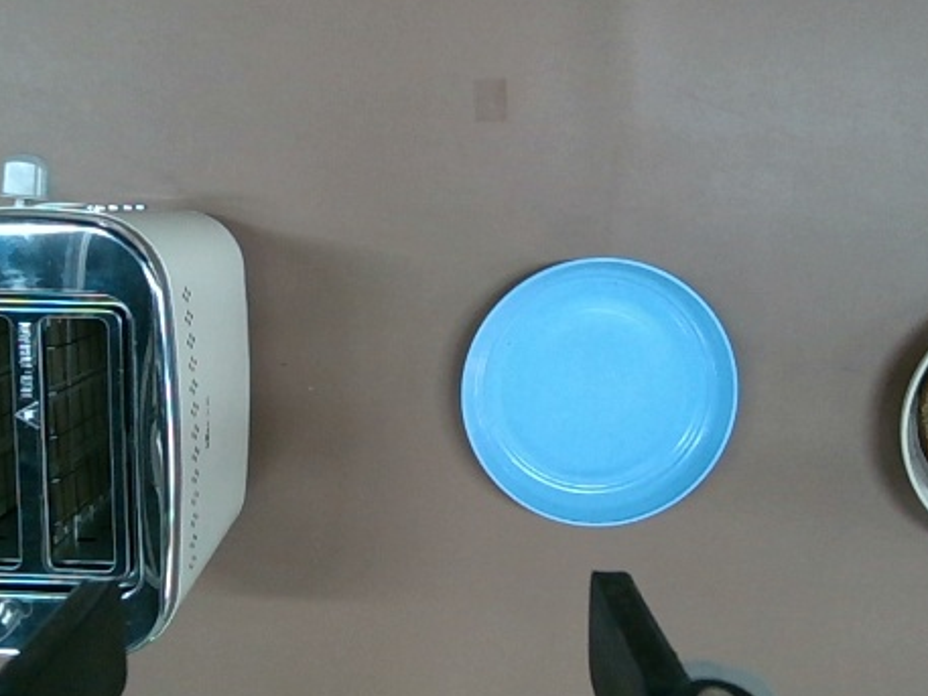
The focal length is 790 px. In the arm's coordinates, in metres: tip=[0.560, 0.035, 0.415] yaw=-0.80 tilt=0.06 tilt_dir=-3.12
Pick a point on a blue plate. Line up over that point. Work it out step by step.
Blue plate: pixel (598, 386)
Going straight down, the gripper lands at: (423, 303)
Gap right in the image ≈ 0.128 m
Gap up in the image ≈ -0.063 m
Image right, in the arm's axes = (cos(yaw), sin(yaw)) = (cos(-0.80), sin(-0.80)) = (0.697, -0.717)
Image up, in the arm's axes = (-sin(yaw), cos(yaw)) = (0.717, 0.697)
Move = gap right × image right + gap up × image up = 0.128 × (0.697, -0.717) + (-0.063) × (0.717, 0.697) = (0.044, -0.136) m
New position = tip + move = (0.560, 0.035) + (0.044, -0.136) = (0.604, -0.101) m
Distance to move = √(0.044² + (-0.136)²) = 0.143 m
Lined up before moving (within 0.02 m)? 0.143 ≥ 0.02, so no
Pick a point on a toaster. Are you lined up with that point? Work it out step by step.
Toaster: pixel (70, 337)
Going straight down, the gripper lands at: (423, 303)
Gap right in the image ≈ -0.190 m
Gap up in the image ≈ 0.007 m (measured in the arm's xy plane; from this camera angle, the point appears below the landing spot)
Image right, in the arm's axes = (cos(yaw), sin(yaw)) = (cos(-0.80), sin(-0.80)) = (0.697, -0.717)
Image up, in the arm's axes = (-sin(yaw), cos(yaw)) = (0.717, 0.697)
Move = gap right × image right + gap up × image up = -0.190 × (0.697, -0.717) + 0.007 × (0.717, 0.697) = (-0.127, 0.141) m
New position = tip + move = (0.560, 0.035) + (-0.127, 0.141) = (0.433, 0.176) m
Distance to move = √((-0.127)² + 0.141²) = 0.190 m
Lined up (within 0.02 m)? 0.190 ≥ 0.02, so no
